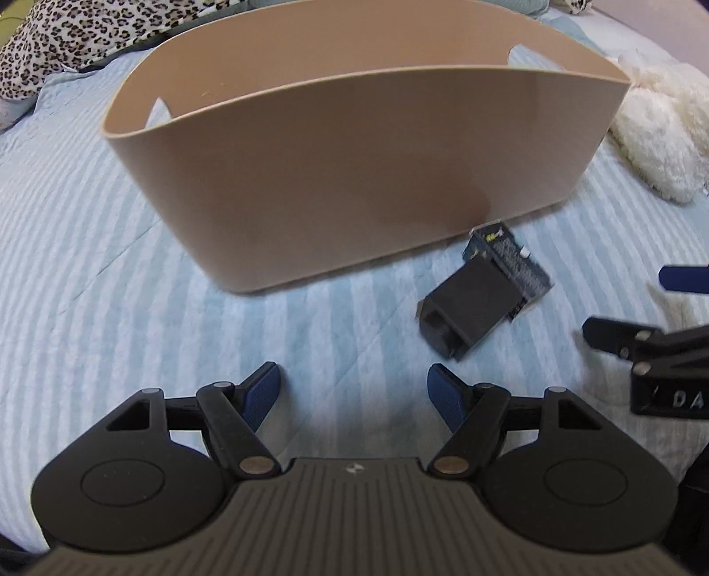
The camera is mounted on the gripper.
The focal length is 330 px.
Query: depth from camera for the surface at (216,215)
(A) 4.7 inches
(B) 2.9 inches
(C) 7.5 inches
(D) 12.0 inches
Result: A
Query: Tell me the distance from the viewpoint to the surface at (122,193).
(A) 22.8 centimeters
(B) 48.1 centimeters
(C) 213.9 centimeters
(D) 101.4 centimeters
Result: A
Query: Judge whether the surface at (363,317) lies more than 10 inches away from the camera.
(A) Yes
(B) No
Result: B
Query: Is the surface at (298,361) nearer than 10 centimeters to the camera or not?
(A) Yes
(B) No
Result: B
